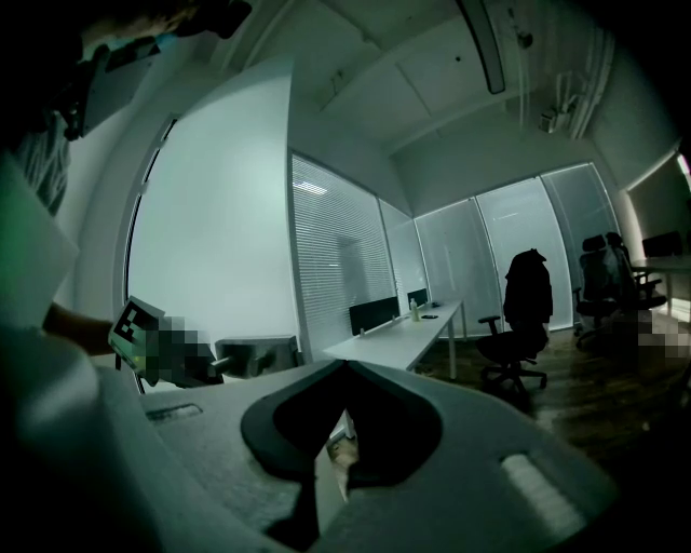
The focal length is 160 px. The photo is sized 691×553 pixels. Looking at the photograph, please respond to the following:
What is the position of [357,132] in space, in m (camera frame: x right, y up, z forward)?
(0.159, 2.207, 1.965)

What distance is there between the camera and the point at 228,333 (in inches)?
25.68

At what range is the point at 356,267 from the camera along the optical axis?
1.398 meters

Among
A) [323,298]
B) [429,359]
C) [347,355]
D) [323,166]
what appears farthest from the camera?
[429,359]

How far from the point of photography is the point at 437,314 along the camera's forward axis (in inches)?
56.99

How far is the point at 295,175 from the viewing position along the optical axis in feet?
3.584

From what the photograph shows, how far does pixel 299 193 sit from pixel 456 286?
2.482 meters

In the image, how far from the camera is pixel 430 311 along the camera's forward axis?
168.3cm

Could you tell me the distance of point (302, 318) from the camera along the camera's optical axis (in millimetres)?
938

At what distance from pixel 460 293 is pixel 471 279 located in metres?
0.272

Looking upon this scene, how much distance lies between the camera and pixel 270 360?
22.2cm

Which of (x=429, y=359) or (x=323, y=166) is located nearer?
(x=323, y=166)

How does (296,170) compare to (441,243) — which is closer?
(296,170)

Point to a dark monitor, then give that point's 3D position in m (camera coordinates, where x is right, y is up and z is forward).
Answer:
(373, 314), at (0.220, -0.314, 1.365)

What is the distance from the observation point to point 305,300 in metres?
0.994

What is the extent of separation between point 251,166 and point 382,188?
1.719m

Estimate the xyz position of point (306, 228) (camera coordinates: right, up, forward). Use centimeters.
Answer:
(-28.9, 35.0, 109.1)

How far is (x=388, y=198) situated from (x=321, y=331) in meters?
1.953
